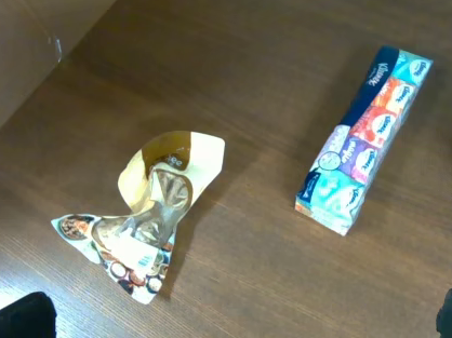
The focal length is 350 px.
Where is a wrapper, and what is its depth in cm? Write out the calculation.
Position in the image: (124, 242)
Opposite edges: (98, 264), (208, 135)
Size in the image = sqrt((208 - 98)**2 + (264 - 135)**2) = 170 px
Actual size ~ 20.1 cm
Distance from the camera = focal length * actual size / size in the image = 350 * 20.1 / 170 = 41.4 cm
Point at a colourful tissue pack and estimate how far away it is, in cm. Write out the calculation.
Position in the image: (331, 195)
Opposite edges: (340, 124), (388, 148)
Size in the image = sqrt((388 - 340)**2 + (148 - 124)**2) = 54 px
Actual size ~ 6.6 cm
Distance from the camera = focal length * actual size / size in the image = 350 * 6.6 / 54 = 42.8 cm
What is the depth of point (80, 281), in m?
0.436
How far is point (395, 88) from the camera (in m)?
0.454
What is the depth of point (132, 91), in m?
0.544
